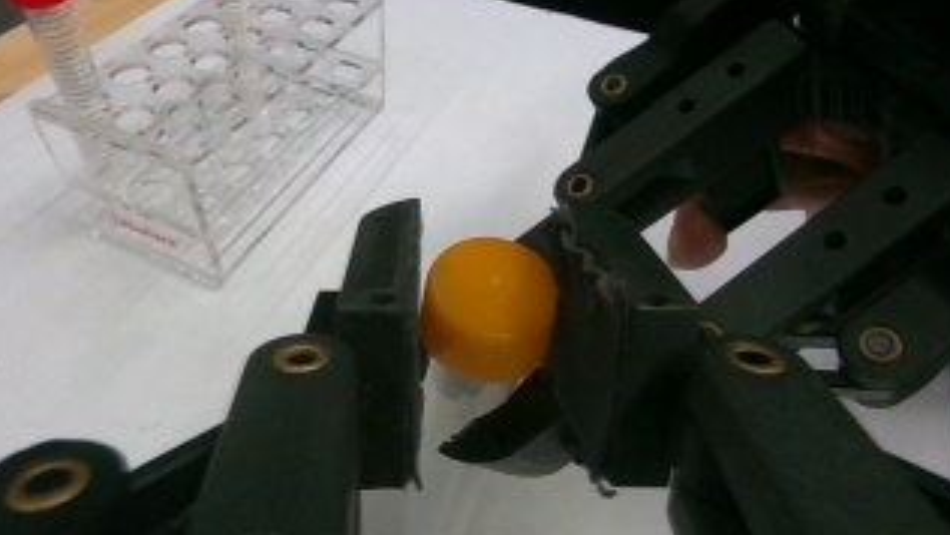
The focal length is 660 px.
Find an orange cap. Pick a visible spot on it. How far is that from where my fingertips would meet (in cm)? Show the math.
Where the fingertips would meet: pixel (482, 278), depth ≈ 11.4 cm
Orange cap: pixel (488, 311), depth ≈ 9.6 cm
Forward = object depth - fingertip depth = 9.6 - 11.4 = -1.8 cm
Right of the fingertips ≈ -0.1 cm
Down from the fingertips ≈ 0.4 cm
Straight-line distance = √(forward² + right² + down²) = √((-1.8)² + (-0.1)² + 0.4²) = 1.8 cm
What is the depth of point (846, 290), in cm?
9.7
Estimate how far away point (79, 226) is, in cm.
31.3
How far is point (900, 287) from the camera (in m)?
0.091
